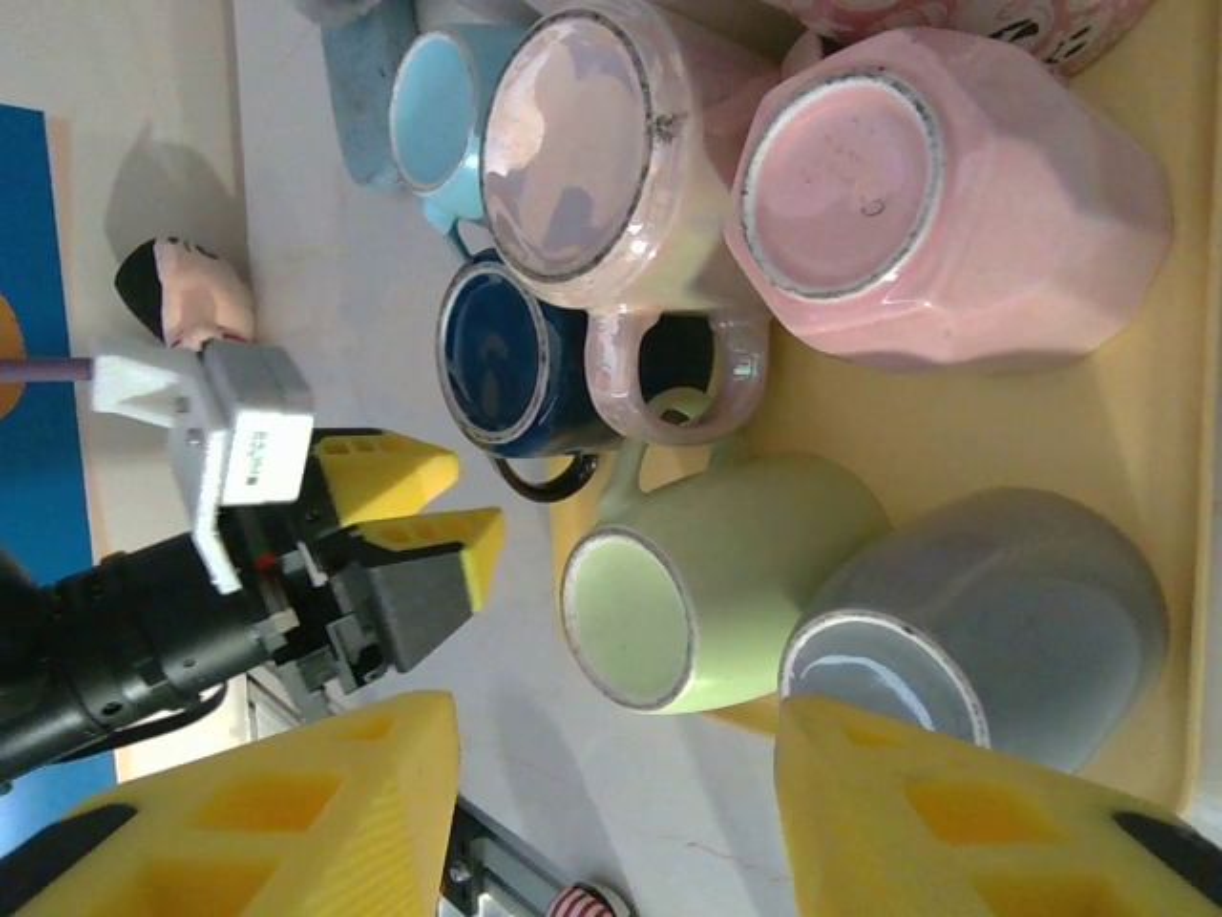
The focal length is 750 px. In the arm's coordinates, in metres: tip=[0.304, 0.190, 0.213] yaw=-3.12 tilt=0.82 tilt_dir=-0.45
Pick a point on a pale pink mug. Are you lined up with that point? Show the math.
Pale pink mug: at (594, 144)
Spot straight below the gripper: (996, 538)
Error right in the picture ≈ -0.088 m
Error up in the picture ≈ 0.104 m
Picture right, in the arm's axes = (cos(yaw), sin(yaw)) = (cos(-3.12), sin(-3.12)) = (-1.000, -0.022)
Picture up, in the arm's axes = (-sin(yaw), cos(yaw)) = (0.022, -1.000)
Move = error right × picture right + error up × picture up = -0.088 × (-1.000, -0.022) + 0.104 × (0.022, -1.000) = (0.090, -0.102) m
New position = tip + move = (0.304, 0.190) + (0.090, -0.102) = (0.394, 0.088) m
Length of the move = √(0.090² + (-0.102)²) = 0.136 m
Lined up (within 0.02 m)? 0.136 ≥ 0.02, so no
